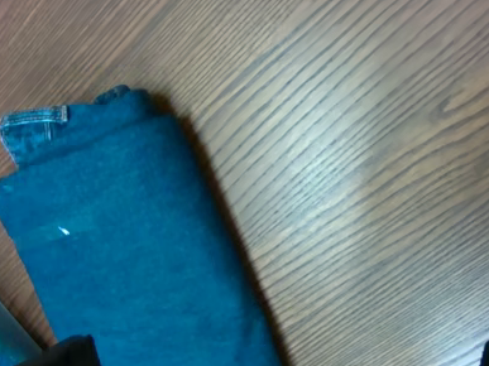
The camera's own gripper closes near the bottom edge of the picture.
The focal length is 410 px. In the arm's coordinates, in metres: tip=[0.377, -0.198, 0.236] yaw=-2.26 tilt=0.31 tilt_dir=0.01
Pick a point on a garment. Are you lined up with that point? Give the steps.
Garment: at (102, 205)
Where the gripper would land: (351, 195)
Error right in the picture ≈ -0.183 m
Error up in the picture ≈ -0.006 m
Picture right, in the arm's axes = (cos(yaw), sin(yaw)) = (cos(-2.26), sin(-2.26)) = (-0.636, -0.772)
Picture up, in the arm's axes = (-sin(yaw), cos(yaw)) = (0.772, -0.636)
Move = error right × picture right + error up × picture up = -0.183 × (-0.636, -0.772) + (-0.006) × (0.772, -0.636) = (0.112, 0.145) m
Goal = tip + move = (0.377, -0.198) + (0.112, 0.145) = (0.489, -0.053) m
Distance to move = √(0.112² + 0.145²) = 0.183 m
Lined up (within 0.02 m)? 0.183 ≥ 0.02, so no
